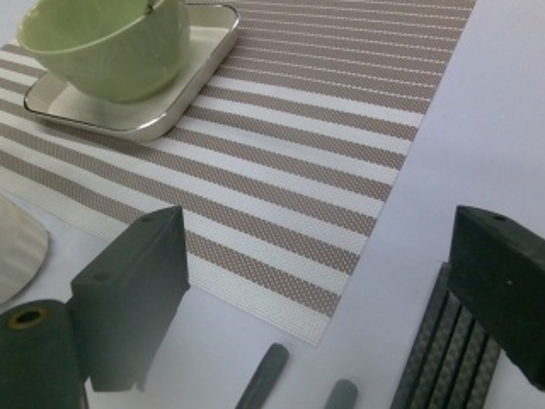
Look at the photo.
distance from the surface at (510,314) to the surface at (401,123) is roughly 17 cm
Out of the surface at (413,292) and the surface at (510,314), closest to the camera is the surface at (510,314).
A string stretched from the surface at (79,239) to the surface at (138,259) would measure 20 cm.
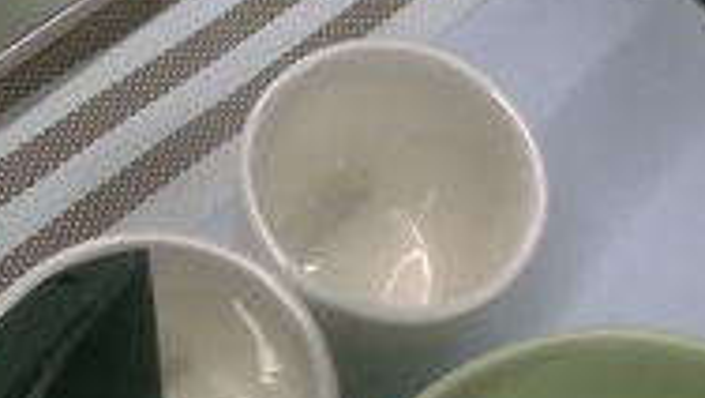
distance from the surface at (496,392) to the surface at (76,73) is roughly 16 cm
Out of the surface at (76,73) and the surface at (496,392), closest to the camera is the surface at (496,392).
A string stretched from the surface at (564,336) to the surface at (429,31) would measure 15 cm.
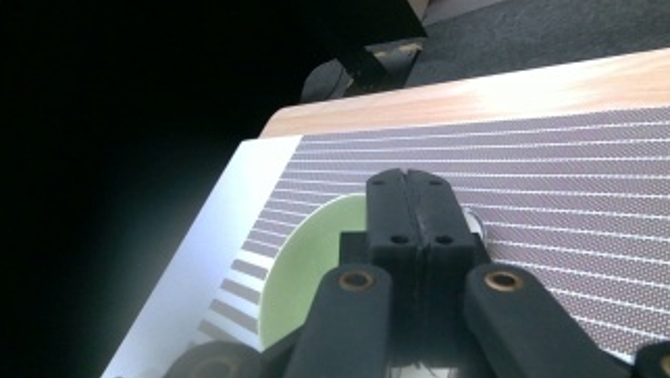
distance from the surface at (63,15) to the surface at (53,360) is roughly 84 cm
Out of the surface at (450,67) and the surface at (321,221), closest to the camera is the surface at (321,221).
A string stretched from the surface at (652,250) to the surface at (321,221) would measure 20 cm.
